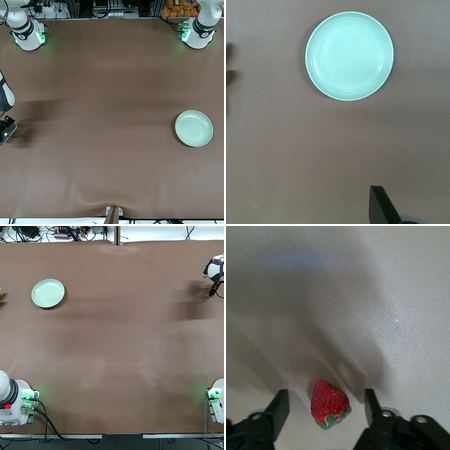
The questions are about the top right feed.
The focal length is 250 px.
Measured only along the gripper's pointing direction, how far away from the fingertips is the pale green plate at <314, 58>? Around 42.9 centimetres forward.
Would the gripper have to move left or right to meet the pale green plate at <314, 58>? I'm going with right.
